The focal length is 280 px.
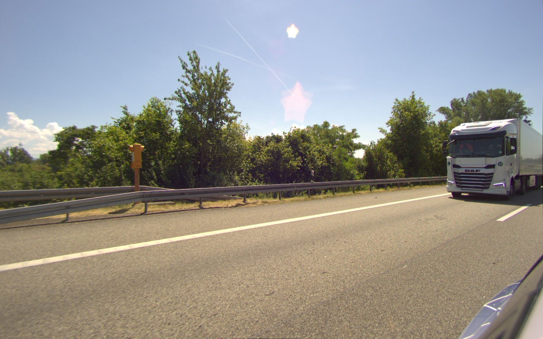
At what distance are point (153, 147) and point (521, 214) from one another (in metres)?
14.3

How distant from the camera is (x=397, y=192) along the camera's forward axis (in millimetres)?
16247

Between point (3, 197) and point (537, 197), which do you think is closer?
point (3, 197)

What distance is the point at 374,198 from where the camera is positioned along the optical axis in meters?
13.1

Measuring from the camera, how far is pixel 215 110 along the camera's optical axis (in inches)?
559

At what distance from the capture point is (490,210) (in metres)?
9.68

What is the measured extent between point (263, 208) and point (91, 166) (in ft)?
24.7

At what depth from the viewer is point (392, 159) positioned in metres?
26.9

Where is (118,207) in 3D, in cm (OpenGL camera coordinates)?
(-518, -136, -969)

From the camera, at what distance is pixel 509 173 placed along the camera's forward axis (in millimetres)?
12827

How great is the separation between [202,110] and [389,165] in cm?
1856

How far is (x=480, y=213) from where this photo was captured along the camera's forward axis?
898 cm

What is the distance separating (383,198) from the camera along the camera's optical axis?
1314cm

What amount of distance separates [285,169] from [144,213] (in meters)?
11.3

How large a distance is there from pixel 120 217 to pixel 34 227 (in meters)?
1.85

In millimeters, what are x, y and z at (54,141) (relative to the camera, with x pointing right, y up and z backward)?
(-9608, 1083, -12621)

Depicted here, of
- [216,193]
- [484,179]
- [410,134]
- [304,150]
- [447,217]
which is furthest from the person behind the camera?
[410,134]

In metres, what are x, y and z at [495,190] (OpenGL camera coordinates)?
(10.49, -1.06, -12.95)

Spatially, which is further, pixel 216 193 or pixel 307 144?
pixel 307 144

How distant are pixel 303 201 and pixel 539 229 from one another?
23.5ft

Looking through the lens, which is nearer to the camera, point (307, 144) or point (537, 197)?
point (537, 197)

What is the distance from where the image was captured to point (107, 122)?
14.1 metres

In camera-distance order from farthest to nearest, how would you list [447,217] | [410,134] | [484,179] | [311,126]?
[410,134]
[311,126]
[484,179]
[447,217]
